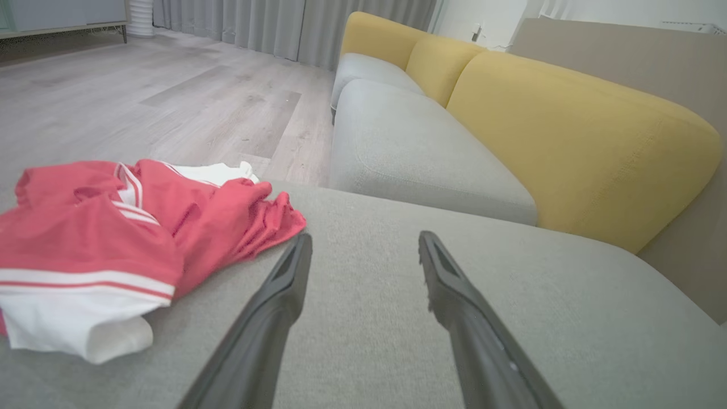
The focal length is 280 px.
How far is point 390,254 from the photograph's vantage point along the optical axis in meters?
0.36

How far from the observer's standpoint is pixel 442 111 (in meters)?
1.35

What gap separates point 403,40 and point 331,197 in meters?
2.66

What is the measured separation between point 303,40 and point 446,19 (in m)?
1.67

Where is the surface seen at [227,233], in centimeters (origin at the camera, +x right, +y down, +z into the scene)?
(-13.6, 1.7, 27.6)

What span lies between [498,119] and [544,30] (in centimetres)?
75.4

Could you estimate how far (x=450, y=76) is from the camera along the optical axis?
5.364 ft

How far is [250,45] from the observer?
328.7 centimetres

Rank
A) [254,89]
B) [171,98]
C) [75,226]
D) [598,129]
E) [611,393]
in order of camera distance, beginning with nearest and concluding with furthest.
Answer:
[75,226], [611,393], [598,129], [171,98], [254,89]

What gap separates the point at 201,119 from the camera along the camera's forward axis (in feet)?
4.68

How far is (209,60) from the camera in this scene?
2425mm

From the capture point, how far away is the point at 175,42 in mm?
2661

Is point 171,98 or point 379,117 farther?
point 171,98

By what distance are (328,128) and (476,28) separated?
1435 mm

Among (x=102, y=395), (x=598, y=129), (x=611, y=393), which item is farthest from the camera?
(x=598, y=129)

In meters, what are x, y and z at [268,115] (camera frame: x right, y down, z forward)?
(-0.585, -0.629, 1.712)

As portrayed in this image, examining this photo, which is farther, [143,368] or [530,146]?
[530,146]

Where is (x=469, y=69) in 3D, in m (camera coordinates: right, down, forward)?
(0.567, -0.782, 1.459)

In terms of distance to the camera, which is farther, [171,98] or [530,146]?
[171,98]

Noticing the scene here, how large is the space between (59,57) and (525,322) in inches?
108.25

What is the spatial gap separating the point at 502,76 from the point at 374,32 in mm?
1822

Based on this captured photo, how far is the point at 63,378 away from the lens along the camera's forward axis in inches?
7.13

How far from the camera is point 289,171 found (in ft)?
4.03
